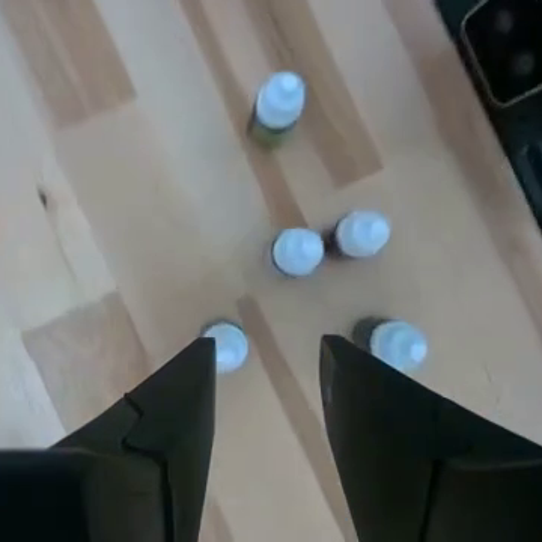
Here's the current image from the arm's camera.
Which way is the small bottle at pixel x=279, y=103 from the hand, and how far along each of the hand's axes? 0.8cm right, then 5.4cm up, then 9.2cm forward
